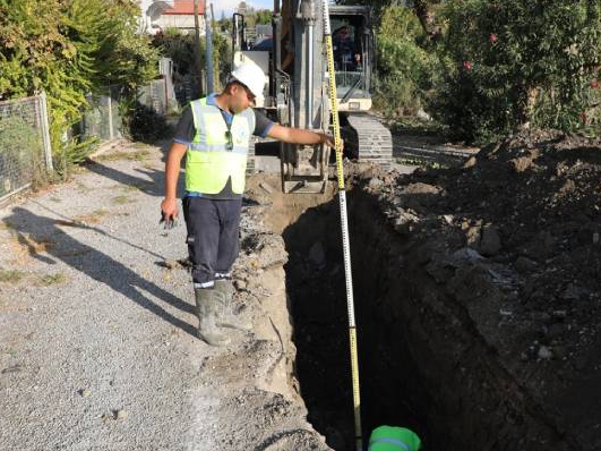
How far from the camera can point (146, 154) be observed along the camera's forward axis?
15.4 m

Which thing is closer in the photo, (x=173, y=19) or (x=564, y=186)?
(x=564, y=186)

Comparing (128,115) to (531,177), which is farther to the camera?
(128,115)

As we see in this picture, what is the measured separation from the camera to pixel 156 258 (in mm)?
7520

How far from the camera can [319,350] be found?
303 inches

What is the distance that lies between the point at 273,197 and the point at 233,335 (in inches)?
178

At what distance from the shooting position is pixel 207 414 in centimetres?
438

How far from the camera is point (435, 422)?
227 inches

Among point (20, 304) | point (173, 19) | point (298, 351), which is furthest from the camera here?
point (173, 19)

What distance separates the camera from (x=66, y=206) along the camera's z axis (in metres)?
10.1

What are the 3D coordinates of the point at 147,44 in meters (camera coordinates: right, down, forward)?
(-4.13, -4.89, 18.93)

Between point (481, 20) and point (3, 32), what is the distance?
8.11 metres

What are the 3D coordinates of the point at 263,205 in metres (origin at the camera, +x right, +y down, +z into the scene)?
(-0.51, -0.27, 9.42)

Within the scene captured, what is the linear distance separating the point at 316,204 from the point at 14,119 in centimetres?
461

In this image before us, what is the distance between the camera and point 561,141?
8.57 metres

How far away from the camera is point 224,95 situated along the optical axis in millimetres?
4948

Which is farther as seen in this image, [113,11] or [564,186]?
[113,11]

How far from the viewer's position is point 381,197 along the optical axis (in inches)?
347

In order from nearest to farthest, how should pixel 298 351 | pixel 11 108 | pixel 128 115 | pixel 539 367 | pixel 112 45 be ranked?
1. pixel 539 367
2. pixel 298 351
3. pixel 11 108
4. pixel 112 45
5. pixel 128 115

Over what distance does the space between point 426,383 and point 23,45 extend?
27.9 ft

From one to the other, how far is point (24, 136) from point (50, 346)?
6016 mm

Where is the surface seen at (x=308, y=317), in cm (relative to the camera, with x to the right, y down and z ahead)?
(10, 114, 838)

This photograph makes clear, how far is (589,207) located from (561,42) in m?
6.03
